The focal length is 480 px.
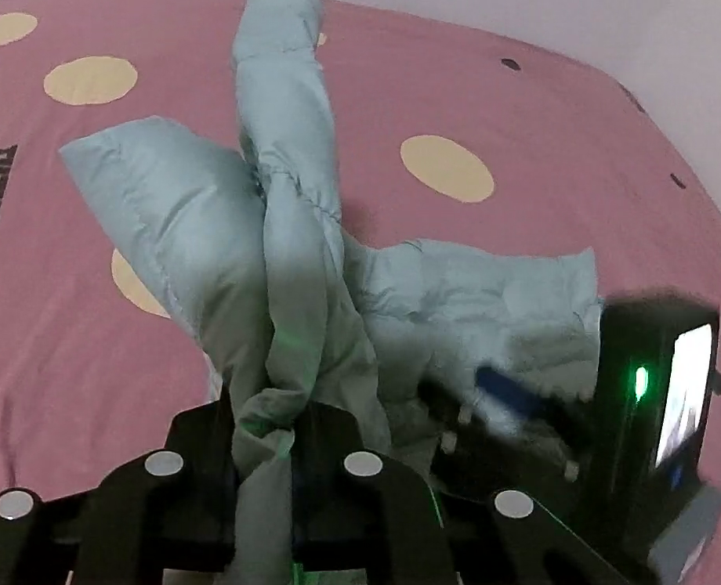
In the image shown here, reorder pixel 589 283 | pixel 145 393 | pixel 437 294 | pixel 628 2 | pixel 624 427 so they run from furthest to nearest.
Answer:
pixel 628 2 → pixel 589 283 → pixel 437 294 → pixel 145 393 → pixel 624 427

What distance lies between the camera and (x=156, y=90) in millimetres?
452

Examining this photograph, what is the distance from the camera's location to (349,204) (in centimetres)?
42.3

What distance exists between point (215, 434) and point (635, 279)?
0.52 m

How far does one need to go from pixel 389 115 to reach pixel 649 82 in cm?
75.8

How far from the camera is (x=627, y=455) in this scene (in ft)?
0.43

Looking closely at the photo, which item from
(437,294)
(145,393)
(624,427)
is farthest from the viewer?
(437,294)

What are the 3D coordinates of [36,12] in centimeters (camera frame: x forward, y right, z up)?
(50.7, -45.8, 41.7)

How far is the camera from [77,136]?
1.266 ft

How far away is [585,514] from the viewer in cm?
14.1

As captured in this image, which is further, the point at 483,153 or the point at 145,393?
the point at 483,153

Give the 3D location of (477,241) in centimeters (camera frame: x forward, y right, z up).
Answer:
(44.0, 10.9, 4.6)

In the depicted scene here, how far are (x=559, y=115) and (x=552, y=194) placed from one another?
0.744 ft

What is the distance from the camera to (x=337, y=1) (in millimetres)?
689

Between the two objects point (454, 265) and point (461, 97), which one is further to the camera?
point (461, 97)

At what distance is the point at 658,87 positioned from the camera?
0.85 m

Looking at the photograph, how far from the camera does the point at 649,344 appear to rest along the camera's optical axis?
0.433 ft

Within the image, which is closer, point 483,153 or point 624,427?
point 624,427

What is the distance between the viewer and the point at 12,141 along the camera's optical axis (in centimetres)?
36.6

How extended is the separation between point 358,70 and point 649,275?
433 millimetres

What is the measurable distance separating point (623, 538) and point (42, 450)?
30.0cm

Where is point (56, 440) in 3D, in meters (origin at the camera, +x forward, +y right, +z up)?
(0.247, -0.182, -0.095)

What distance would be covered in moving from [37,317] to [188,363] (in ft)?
0.38
